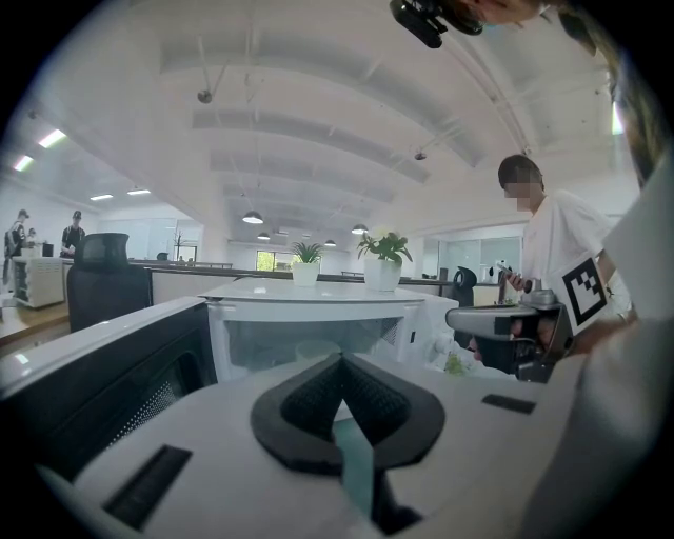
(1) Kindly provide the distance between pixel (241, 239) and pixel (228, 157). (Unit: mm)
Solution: 2457 mm
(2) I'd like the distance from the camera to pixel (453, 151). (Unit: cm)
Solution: 220.3 cm
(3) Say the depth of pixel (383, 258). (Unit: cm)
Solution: 32.9 cm
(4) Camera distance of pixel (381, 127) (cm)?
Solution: 225.6 cm
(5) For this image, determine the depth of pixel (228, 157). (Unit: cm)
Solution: 267.5 cm
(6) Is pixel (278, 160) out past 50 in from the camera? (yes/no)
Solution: yes
